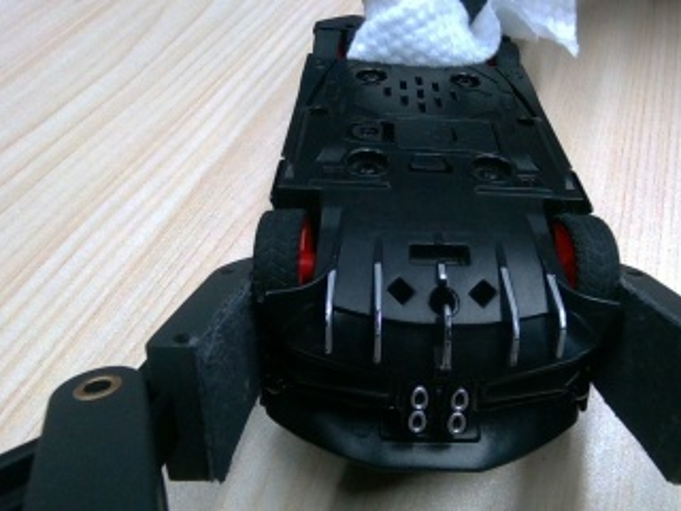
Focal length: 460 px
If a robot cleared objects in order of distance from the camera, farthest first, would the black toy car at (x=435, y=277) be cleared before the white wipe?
no
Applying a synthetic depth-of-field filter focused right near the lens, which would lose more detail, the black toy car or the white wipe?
the white wipe
